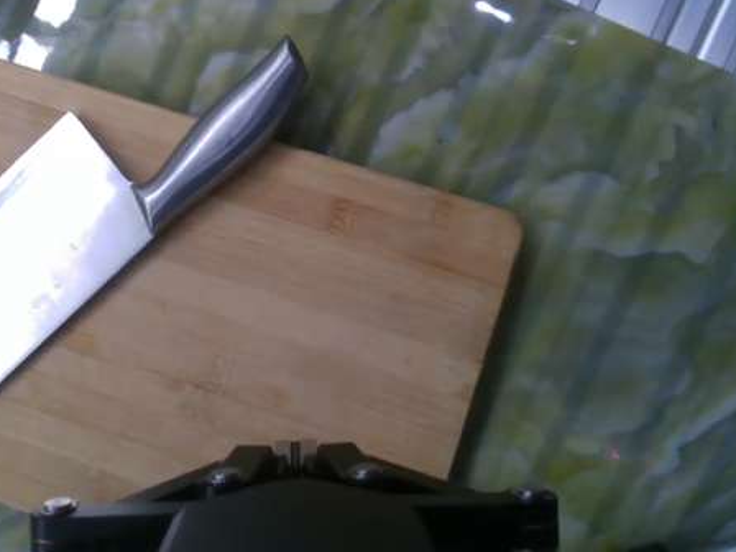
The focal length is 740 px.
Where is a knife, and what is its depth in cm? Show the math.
Position in the image: (53, 229)
Endpoints: (29, 148), (131, 260)
Span in the image = sqrt((131 - 29)^2 + (260 - 148)^2) = 151 px
Actual span ≈ 8.4 cm
Distance from the camera = focal length * actual span / span in the image = 740 * 8.4 / 151 = 41.2 cm
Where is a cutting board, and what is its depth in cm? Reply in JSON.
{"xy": [291, 324], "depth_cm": 39.9}
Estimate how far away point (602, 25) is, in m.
0.391
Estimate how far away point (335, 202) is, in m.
0.396
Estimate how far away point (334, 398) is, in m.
0.397
